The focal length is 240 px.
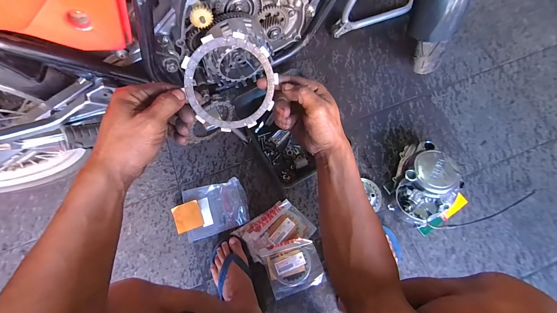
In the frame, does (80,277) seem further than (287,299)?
No

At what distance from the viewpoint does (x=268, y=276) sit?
0.679 meters

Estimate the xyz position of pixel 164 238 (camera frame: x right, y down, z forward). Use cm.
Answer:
(-34.0, 24.5, 72.7)

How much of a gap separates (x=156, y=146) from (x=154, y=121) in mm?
27

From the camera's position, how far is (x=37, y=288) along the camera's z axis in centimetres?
21.0

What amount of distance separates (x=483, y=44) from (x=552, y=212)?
23.40 inches

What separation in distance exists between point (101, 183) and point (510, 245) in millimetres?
953

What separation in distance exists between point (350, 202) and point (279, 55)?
37.0 centimetres

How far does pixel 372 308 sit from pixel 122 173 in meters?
0.343

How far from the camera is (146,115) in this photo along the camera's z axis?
0.253 m

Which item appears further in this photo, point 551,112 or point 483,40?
point 483,40

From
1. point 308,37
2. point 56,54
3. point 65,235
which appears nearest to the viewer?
point 65,235

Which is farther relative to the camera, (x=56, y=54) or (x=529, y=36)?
(x=529, y=36)

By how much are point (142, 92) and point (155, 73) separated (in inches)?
6.64

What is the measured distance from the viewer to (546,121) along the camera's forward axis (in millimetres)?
777

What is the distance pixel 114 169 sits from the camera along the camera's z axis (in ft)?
0.809

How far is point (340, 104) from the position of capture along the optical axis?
83.5cm

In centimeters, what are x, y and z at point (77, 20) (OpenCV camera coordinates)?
(-25.9, -17.6, 31.5)

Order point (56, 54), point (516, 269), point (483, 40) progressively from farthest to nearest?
1. point (483, 40)
2. point (516, 269)
3. point (56, 54)

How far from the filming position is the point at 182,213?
2.416 ft

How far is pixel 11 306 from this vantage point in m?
0.202

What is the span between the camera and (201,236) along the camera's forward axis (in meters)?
0.722

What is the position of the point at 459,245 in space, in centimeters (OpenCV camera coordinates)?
(51.2, 25.2, 69.0)
